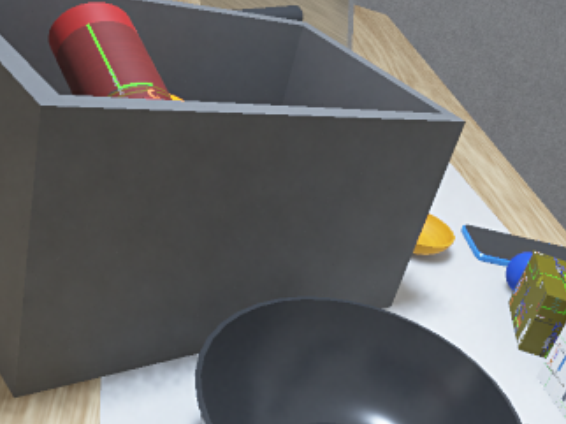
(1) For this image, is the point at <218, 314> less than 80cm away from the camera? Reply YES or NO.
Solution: YES
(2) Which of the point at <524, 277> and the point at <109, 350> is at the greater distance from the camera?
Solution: the point at <524, 277>
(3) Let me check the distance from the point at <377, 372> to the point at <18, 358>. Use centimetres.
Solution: about 21.1cm
